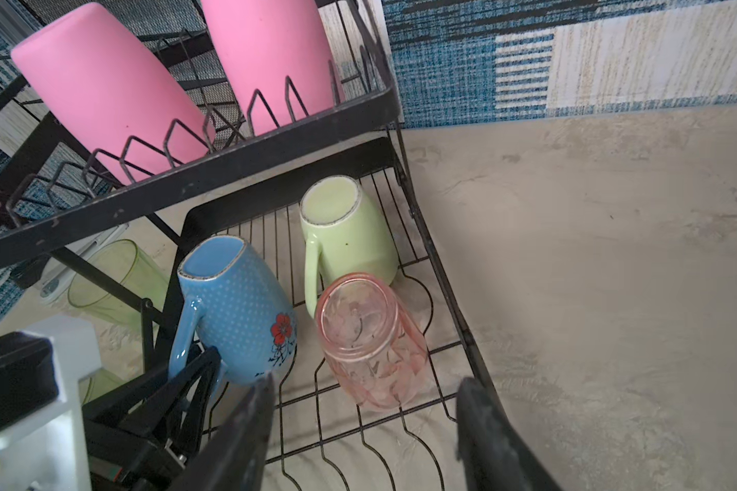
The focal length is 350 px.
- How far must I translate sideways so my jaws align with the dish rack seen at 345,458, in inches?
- 0.7 in to the left
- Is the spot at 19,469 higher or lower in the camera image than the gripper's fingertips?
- Lower
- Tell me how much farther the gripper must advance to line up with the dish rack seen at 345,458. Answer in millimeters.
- Roughly 110 mm
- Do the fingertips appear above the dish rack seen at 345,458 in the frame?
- Yes
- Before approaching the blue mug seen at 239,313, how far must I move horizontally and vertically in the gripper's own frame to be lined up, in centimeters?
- 10.5 cm to the left and 11.2 cm down
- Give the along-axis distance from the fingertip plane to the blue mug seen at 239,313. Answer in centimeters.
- Roughly 15.4 cm
